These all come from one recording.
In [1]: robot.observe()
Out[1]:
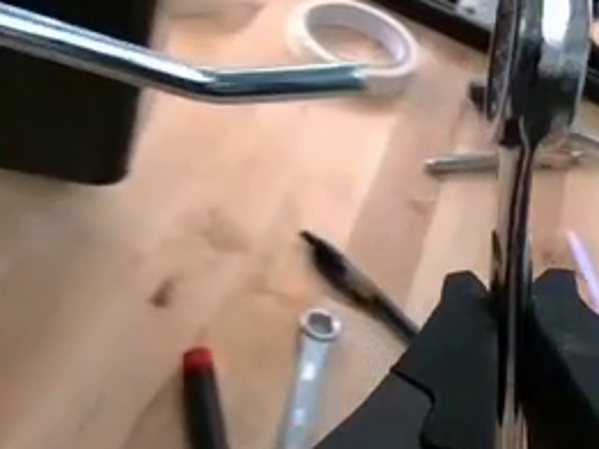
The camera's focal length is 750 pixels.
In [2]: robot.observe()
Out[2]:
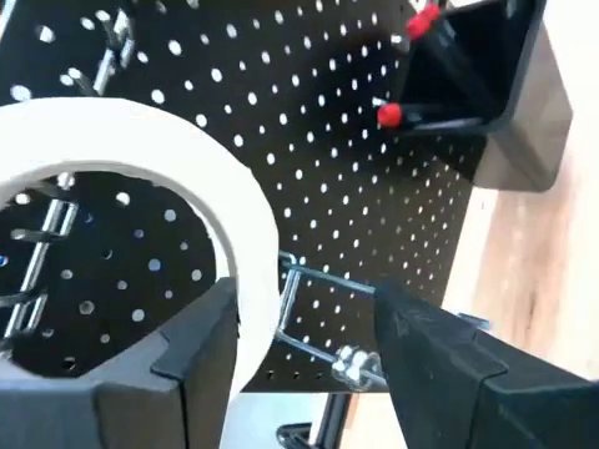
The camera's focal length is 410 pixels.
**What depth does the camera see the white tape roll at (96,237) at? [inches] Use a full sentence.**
Seen from the camera, the white tape roll at (96,237) lies at a depth of 6.3 in.

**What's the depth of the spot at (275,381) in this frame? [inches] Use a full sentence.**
The camera is separated from the spot at (275,381) by 9.9 in.

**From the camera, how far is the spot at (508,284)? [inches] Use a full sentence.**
Relative to the camera, the spot at (508,284) sits at a depth of 15.9 in.

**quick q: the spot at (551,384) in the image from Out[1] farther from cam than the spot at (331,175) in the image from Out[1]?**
No

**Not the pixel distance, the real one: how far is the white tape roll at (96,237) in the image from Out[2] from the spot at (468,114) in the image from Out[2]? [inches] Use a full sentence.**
The spot at (468,114) in the image from Out[2] lies at a distance from the white tape roll at (96,237) in the image from Out[2] of about 9.6 in.

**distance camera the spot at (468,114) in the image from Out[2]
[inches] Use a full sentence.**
The depth of the spot at (468,114) in the image from Out[2] is 11.0 in.

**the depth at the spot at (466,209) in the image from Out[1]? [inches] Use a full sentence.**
The estimated depth of the spot at (466,209) in the image from Out[1] from the camera is 18.9 in.

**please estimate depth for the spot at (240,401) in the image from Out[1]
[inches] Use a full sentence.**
From where the picture was taken, the spot at (240,401) in the image from Out[1] is about 13.8 in away.

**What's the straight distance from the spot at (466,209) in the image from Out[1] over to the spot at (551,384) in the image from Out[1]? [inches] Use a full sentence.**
A string stretched from the spot at (466,209) in the image from Out[1] to the spot at (551,384) in the image from Out[1] would measure 16.2 in.

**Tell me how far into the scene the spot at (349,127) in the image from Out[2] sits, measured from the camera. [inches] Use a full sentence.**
From the lens, the spot at (349,127) in the image from Out[2] is about 10.7 in away.

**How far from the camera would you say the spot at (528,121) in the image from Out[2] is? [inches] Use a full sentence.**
The distance from the camera to the spot at (528,121) in the image from Out[2] is 10.8 in.

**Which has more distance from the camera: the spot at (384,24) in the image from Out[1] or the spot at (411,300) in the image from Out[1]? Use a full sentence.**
For the spot at (411,300) in the image from Out[1] versus the spot at (384,24) in the image from Out[1], the deeper object is the spot at (384,24) in the image from Out[1].

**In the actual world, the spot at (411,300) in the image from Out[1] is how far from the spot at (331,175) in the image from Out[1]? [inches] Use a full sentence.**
Taking depth into account, the spot at (411,300) in the image from Out[1] and the spot at (331,175) in the image from Out[1] are 4.0 in apart.

